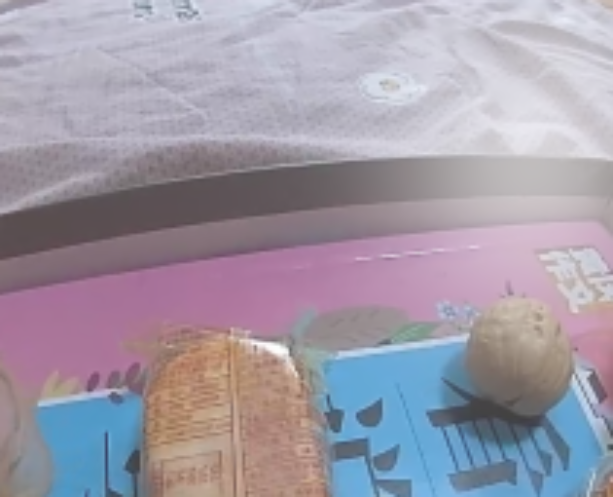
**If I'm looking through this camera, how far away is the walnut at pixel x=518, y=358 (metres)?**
0.134

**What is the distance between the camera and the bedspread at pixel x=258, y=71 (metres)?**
0.289

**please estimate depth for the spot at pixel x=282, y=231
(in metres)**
0.190

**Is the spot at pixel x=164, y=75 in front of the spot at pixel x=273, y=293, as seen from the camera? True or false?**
False.

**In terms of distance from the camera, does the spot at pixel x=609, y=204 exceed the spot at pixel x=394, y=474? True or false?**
True.

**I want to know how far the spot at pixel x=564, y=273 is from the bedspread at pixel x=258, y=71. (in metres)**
0.187

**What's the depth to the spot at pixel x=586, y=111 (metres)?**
0.284

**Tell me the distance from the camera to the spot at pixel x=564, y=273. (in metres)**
0.190

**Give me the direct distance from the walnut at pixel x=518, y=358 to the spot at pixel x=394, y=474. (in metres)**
0.045

